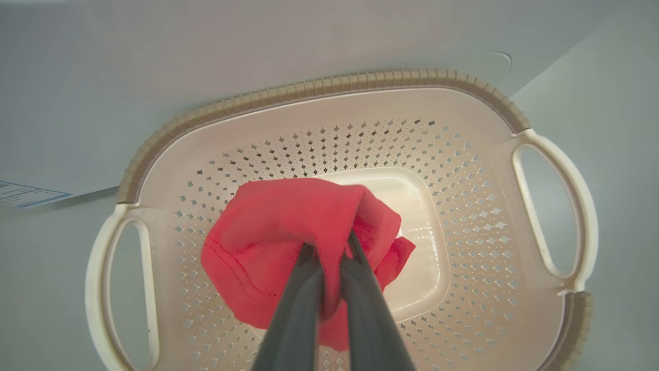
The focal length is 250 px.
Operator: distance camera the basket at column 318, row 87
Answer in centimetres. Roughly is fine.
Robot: That's 17 cm.
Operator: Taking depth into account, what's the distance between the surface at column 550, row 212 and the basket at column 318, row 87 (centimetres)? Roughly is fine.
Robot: Around 31 cm, point to point.
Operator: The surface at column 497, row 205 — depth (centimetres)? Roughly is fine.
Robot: Around 18 cm.
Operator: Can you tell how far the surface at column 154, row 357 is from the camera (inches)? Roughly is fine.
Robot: Around 6 in.
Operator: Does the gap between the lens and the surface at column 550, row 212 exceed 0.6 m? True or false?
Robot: False.
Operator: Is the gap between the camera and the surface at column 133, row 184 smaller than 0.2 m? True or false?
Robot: True.
